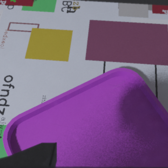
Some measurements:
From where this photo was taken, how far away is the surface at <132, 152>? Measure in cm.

Around 22.5 cm

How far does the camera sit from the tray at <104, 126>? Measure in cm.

Around 23.7 cm

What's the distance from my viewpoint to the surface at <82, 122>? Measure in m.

Around 0.240 m

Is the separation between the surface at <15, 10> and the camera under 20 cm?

No

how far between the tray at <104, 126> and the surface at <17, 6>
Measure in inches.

Around 7.0 in

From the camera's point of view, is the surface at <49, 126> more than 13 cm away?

Yes

